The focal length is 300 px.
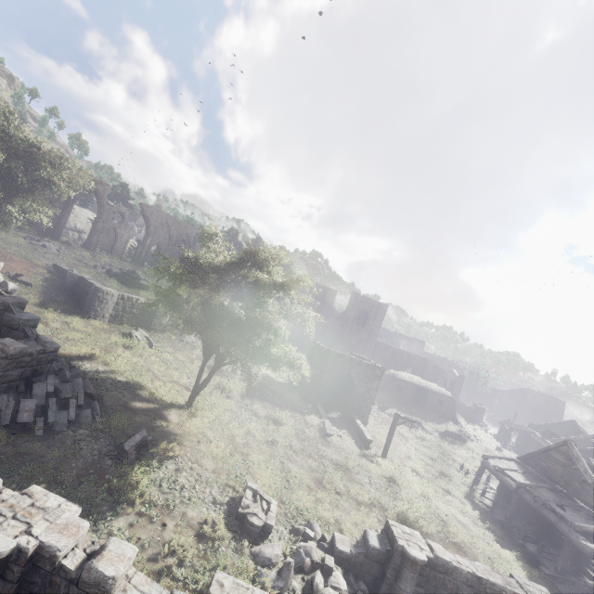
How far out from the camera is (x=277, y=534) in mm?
10523

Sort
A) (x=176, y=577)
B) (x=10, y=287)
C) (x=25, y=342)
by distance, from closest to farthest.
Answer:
1. (x=176, y=577)
2. (x=25, y=342)
3. (x=10, y=287)

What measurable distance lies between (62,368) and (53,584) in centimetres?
934

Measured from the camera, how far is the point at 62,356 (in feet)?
49.5

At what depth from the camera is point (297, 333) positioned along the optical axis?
44531mm

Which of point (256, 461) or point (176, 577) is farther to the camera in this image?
point (256, 461)

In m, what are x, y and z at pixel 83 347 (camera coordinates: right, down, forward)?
(-11.84, 2.81, 16.52)

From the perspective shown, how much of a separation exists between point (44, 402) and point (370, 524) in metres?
14.3

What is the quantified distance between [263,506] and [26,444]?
26.6ft

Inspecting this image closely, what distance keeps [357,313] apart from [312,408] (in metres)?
25.1

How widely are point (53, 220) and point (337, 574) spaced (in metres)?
46.5

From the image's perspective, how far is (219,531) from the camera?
9.38 metres

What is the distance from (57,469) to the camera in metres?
9.16

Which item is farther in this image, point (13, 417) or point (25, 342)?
point (25, 342)

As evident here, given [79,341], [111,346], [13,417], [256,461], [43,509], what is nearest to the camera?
[43,509]

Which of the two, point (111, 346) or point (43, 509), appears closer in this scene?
point (43, 509)

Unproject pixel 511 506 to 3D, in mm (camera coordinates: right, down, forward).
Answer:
(14288, 13918, 19750)

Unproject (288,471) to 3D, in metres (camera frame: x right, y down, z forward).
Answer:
(-0.43, 8.56, 14.52)

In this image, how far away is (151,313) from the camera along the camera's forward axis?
2469 cm

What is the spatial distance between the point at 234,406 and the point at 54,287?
57.3 ft

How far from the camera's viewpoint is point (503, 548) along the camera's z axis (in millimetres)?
16938

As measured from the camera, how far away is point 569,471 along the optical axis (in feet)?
63.7

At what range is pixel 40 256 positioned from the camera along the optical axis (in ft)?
92.1
